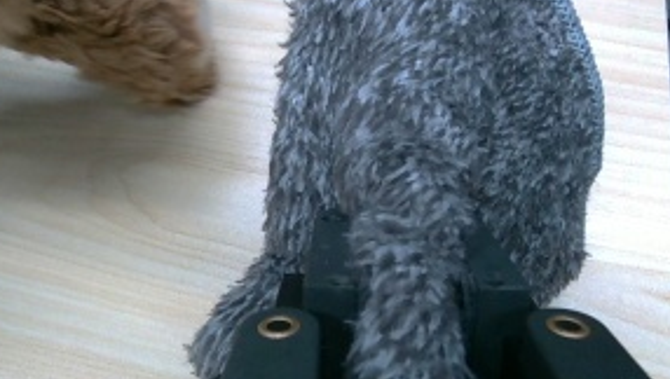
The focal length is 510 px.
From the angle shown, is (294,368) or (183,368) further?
(183,368)

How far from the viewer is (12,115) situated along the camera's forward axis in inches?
8.72

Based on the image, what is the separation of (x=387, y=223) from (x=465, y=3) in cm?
6.2

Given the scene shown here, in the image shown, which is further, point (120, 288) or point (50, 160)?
point (50, 160)

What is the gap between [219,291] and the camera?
18.0cm

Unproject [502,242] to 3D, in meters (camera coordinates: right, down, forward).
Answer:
(0.037, 0.012, 0.112)

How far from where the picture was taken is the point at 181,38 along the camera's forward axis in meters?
0.197

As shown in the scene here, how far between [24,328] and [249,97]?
12.2 centimetres

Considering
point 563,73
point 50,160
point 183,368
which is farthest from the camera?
point 50,160

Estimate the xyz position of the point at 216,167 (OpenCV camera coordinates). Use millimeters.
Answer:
(-47, -9, 205)

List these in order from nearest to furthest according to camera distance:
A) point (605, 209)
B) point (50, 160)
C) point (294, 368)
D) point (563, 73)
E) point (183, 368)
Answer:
point (294, 368)
point (563, 73)
point (183, 368)
point (605, 209)
point (50, 160)

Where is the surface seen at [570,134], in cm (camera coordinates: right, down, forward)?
(5.5, -1.3, 11.9)

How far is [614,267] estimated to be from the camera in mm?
178

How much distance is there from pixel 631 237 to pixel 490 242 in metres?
0.127

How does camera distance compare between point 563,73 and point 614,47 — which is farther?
point 614,47

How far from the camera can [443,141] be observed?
92 mm

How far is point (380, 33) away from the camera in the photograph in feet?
0.365

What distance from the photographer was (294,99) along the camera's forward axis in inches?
4.82

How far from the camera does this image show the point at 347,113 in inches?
4.01

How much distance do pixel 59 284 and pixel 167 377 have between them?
0.180 feet

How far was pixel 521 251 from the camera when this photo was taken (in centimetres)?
11.6

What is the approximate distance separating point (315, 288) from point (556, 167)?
0.072 meters

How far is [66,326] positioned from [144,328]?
2.7 cm
